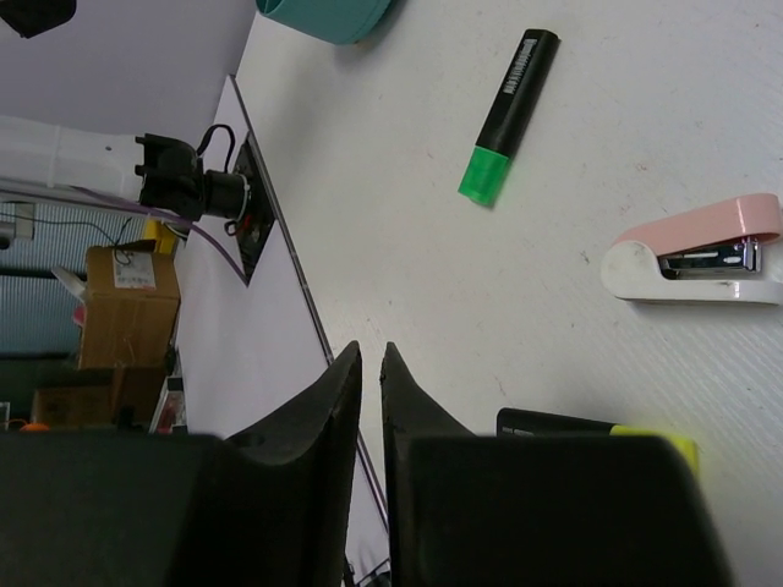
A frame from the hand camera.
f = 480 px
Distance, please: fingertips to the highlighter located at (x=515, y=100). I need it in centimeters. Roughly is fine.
~21 centimeters
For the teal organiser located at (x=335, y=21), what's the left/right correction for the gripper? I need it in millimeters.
Left 45 millimeters
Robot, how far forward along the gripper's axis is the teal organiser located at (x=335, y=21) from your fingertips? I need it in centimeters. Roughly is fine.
~36 centimeters
